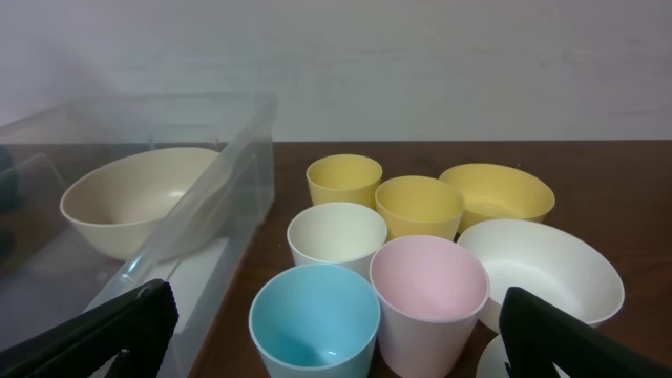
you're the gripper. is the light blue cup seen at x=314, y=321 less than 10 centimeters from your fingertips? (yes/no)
No.

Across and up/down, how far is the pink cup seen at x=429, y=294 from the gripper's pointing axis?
7.4 centimeters to the right, 11.3 centimeters down.

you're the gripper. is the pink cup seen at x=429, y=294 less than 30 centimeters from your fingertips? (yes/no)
Yes.

